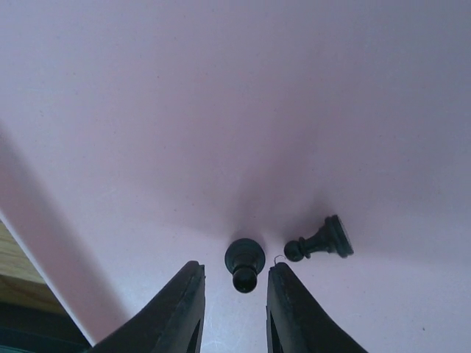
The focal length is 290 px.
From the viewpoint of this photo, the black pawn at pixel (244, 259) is 110 mm away.
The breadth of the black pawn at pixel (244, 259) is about 15 mm.
